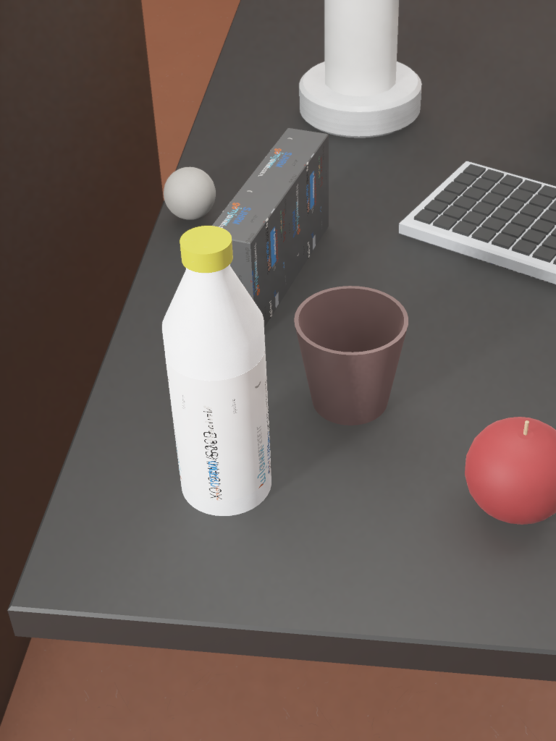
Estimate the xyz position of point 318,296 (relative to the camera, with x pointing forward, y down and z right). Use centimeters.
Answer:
(81.0, -5.4, 2.9)

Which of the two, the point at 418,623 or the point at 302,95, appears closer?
the point at 418,623

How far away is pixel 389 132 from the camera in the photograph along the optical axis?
3.755 feet

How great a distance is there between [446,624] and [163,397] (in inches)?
11.24

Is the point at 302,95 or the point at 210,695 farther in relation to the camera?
the point at 210,695

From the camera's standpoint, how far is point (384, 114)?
1.129 metres

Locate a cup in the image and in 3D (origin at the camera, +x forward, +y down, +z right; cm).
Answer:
(350, 329), at (83.2, -3.0, 5.4)

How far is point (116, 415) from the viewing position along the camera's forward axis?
830mm

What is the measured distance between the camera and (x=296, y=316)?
790mm

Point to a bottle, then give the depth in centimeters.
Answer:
(217, 380), 67.2 centimeters

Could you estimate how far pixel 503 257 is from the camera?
3.125 feet

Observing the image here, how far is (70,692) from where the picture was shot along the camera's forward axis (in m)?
1.592

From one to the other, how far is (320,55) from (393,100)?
0.206m

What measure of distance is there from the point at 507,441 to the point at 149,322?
1.113 ft

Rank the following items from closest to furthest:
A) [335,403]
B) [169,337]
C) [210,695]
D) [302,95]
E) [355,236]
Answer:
[169,337] < [335,403] < [355,236] < [302,95] < [210,695]

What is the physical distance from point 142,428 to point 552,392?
1.001 ft

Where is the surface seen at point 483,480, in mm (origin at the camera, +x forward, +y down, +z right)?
(706, 69, 130)

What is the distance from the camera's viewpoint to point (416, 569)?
0.708 m

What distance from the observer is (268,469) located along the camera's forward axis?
751mm
